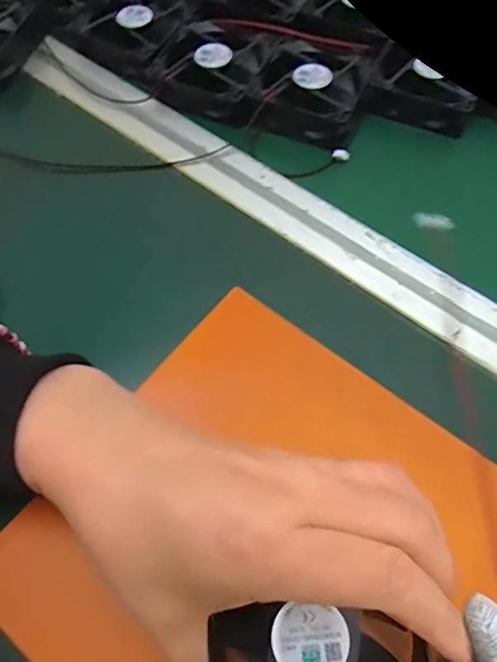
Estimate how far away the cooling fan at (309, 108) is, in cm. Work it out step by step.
Opposite edges: (250, 117), (361, 116)
Actual span ≈ 8.6 cm
Span in the image = √((361 − 250)² + (117 − 116)²) = 111 px
Focal length ≈ 500 px
Distance = focal length × actual span / span in the image = 500 × 8.6 / 111 = 38.7 cm
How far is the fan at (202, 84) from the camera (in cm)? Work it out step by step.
Opposite edges: (153, 83), (282, 84)
Actual span ≈ 10.3 cm
Span in the image = √((282 − 153)² + (84 − 83)²) = 129 px
Distance = focal length × actual span / span in the image = 500 × 10.3 / 129 = 39.9 cm
